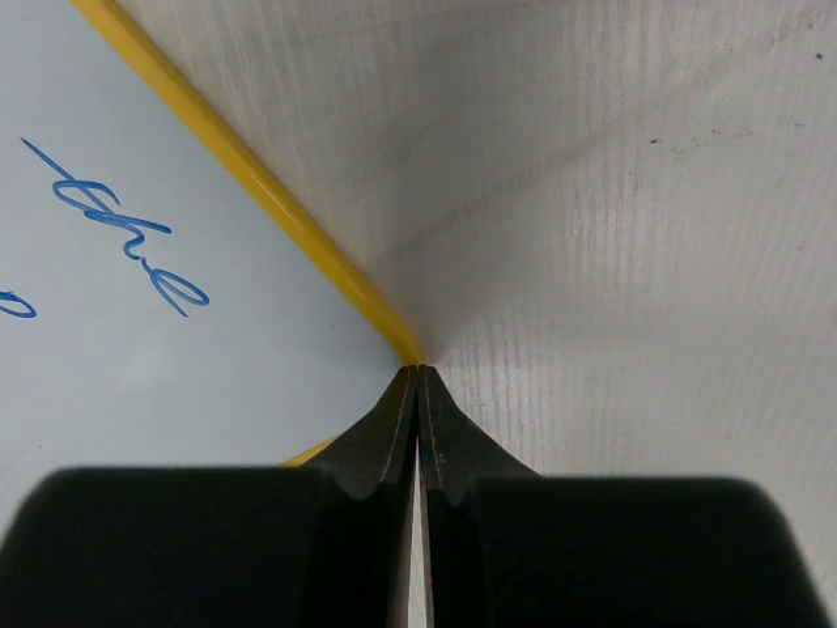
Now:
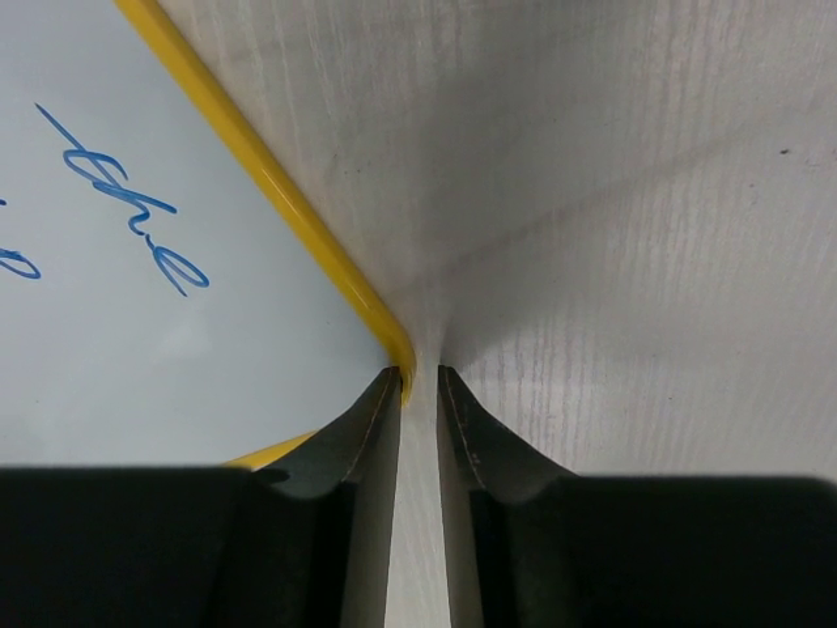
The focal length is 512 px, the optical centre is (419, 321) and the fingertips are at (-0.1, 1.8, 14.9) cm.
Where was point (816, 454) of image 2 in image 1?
[725, 420]
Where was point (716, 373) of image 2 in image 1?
[633, 348]
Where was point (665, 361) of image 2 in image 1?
[594, 338]
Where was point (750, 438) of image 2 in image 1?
[667, 409]
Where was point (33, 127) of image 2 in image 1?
out of view
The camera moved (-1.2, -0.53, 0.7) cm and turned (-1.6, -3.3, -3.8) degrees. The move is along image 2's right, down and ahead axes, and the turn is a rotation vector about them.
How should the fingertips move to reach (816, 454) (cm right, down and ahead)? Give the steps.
In image 1: (725, 420)
Lens distortion: small
Corrected for the turn = (725, 420) rotated by (1.6, 3.3, 3.8) degrees = (757, 430)
Shift in x = 757 − 816 = -59 px
Pixels from centre = 757 − 419 = 338 px
Depth = (focal length × move right − pixels from centre × move ahead) ÷ shift = (512 × (-1.2) − 338 × 0.7) ÷ (-59) = (-614.4 − 236.6) ÷ (-59) = -851 ÷ (-59) = 14.4 cm
Right of the camera = (x − centre x) × depth ÷ focal length = (816 − 419) × 14.4 ÷ 512 = 11.2 cm
Down from the camera = (y − centre y) × depth ÷ focal length = (454 − 321) × 14.4 ÷ 512 = 3.7 cm
Offset = (right, down, depth) − fingertips = (11.2, 3.7, 14.4) − (-0.1, 1.8, 14.9) = (11.3, 1.9, -0.5) cm
Is that point where the fingertips would close? no
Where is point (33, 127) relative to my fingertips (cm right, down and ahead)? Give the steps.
In image 1: out of view, so can't triangulate
Depth ≈ 13.5 cm
Right of the camera = (x − centre x) × depth ÷ focal length = (33 − 419) × 13.5 ÷ 512 = -10.2 cm
Down from the camera = (y − centre y) × depth ÷ focal length = (127 − 321) × 13.5 ÷ 512 = -5.1 cm
Offset = (right, down, depth) − fingertips = (-10.2, -5.1, 13.5) − (-0.1, 1.8, 14.9) = (-10.1, -6.9, -1.4) cm
Is that point where the fingertips would close? no
